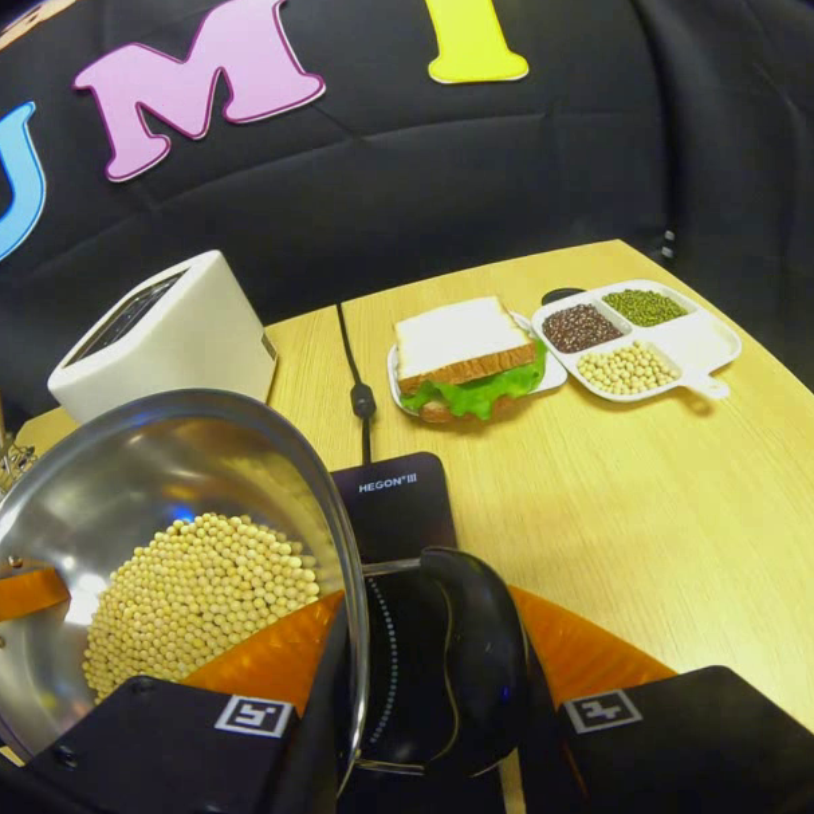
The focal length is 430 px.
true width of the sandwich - 10.7 cm
